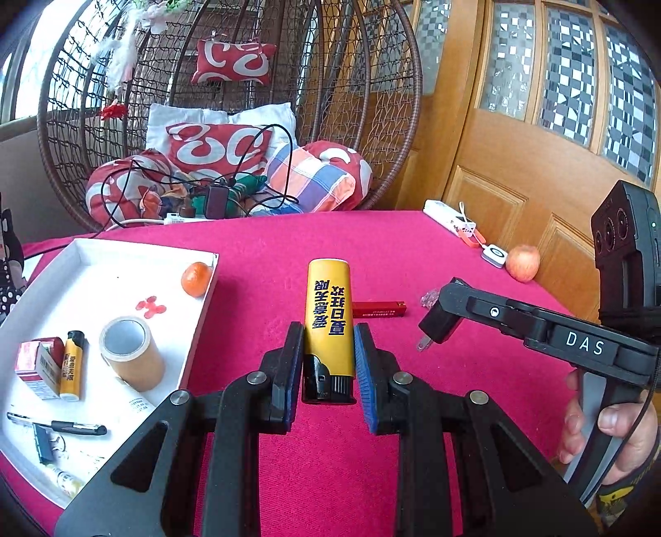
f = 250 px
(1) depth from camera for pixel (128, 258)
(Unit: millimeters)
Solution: 276 mm
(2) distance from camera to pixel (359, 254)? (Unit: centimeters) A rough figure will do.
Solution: 44 cm
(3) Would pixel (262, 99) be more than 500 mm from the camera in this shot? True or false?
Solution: true
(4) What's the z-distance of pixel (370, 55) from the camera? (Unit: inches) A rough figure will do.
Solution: 26 in
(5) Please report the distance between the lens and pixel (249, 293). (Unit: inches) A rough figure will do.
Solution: 12 in
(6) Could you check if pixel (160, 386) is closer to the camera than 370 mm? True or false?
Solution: true
